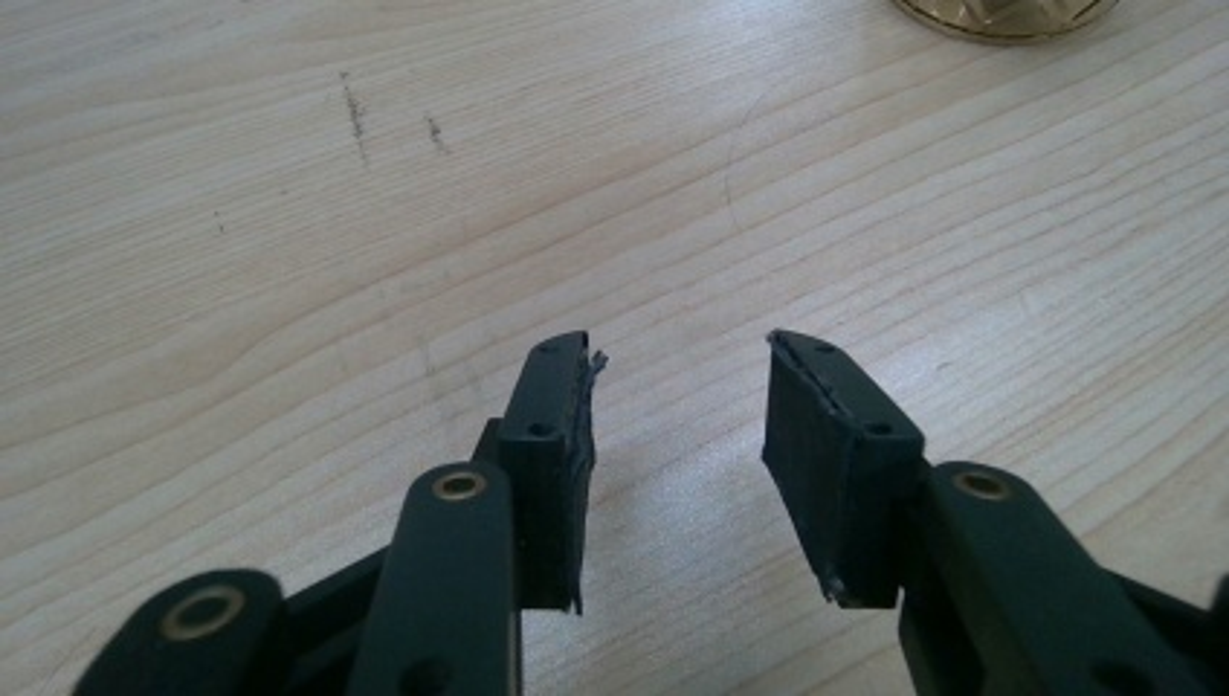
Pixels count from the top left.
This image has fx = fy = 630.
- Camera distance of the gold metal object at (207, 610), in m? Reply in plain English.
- Looks like 0.067 m.
